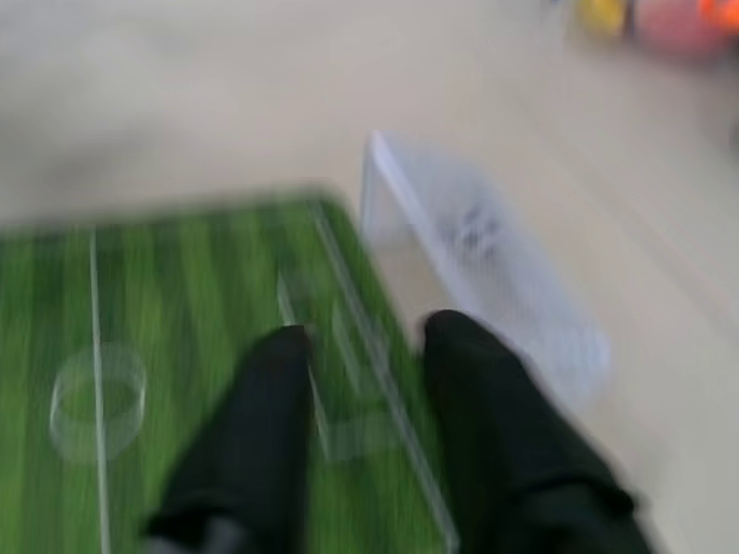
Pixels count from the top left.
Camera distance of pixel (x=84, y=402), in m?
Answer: 0.210 metres
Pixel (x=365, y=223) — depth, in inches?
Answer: 11.4 inches
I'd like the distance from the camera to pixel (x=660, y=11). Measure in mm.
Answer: 437 millimetres
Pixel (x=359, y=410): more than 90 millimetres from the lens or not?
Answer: yep
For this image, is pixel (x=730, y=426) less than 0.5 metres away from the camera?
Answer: yep
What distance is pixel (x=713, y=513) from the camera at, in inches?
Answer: 8.1 inches
